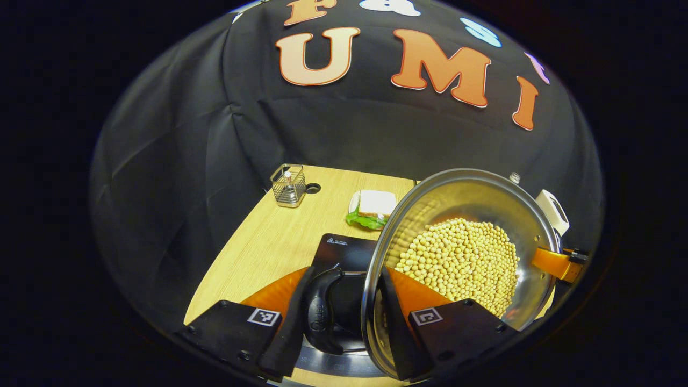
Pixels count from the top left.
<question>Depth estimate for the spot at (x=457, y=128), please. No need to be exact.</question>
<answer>18 inches</answer>
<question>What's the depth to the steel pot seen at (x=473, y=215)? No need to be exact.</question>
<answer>8 inches</answer>
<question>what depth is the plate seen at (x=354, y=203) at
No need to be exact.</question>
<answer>18 inches</answer>
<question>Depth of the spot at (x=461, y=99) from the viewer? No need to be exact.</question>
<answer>15 inches</answer>
